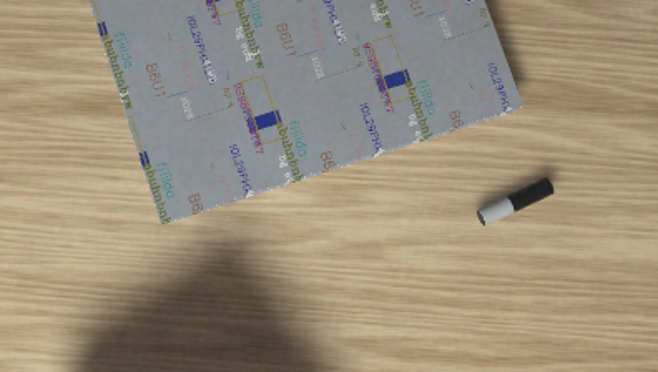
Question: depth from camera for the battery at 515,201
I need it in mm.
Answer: 771

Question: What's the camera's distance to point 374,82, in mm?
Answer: 765

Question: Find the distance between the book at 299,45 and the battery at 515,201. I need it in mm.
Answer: 149

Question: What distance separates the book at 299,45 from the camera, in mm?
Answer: 763

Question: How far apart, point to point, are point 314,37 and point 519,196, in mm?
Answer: 145

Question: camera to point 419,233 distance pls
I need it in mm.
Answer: 772

